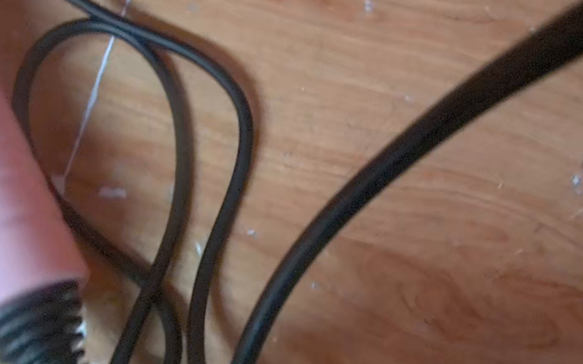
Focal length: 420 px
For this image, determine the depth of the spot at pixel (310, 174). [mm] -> around 141 mm
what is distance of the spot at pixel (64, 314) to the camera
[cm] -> around 11.0 cm
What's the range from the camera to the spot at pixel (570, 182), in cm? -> around 13.3 cm
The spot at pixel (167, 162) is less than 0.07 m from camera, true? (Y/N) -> N
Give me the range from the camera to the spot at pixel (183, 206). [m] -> around 0.139 m
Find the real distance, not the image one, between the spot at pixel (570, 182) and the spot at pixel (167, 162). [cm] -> around 13.2 cm
